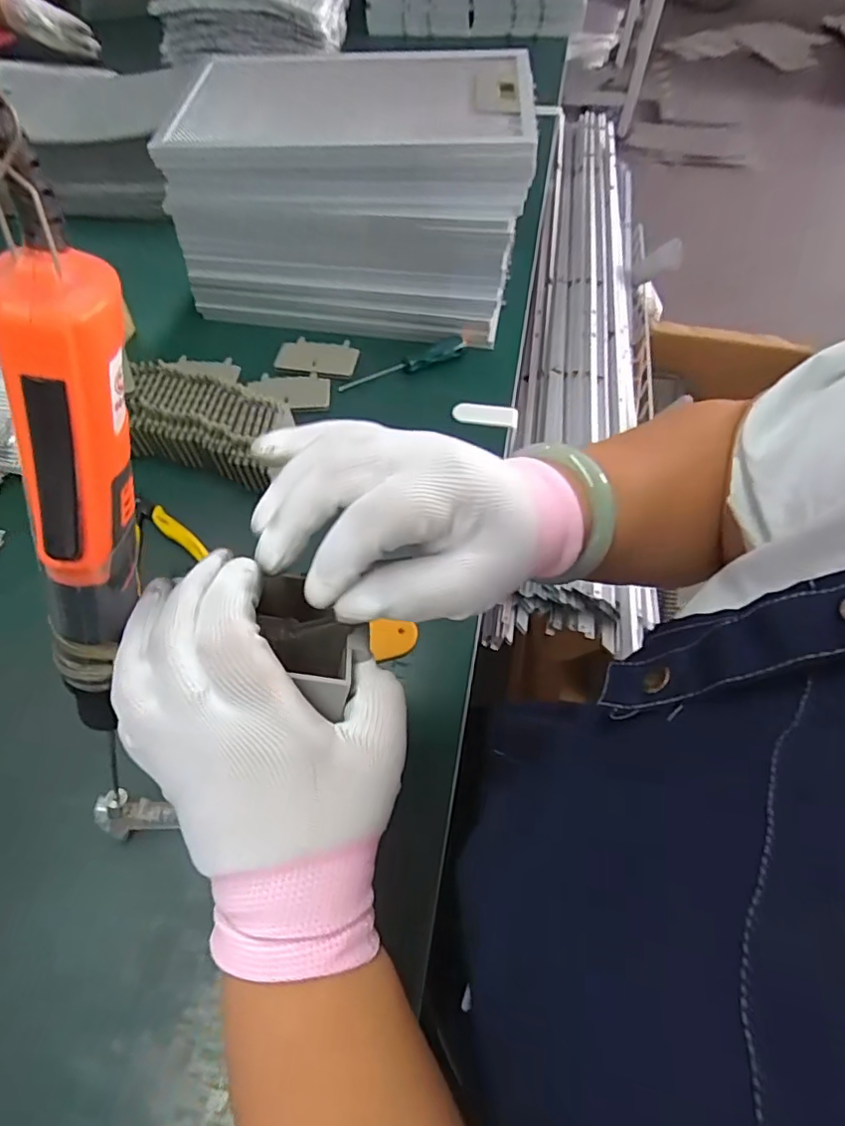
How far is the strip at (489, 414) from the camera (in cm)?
55.3
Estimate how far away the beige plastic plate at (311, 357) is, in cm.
61.1
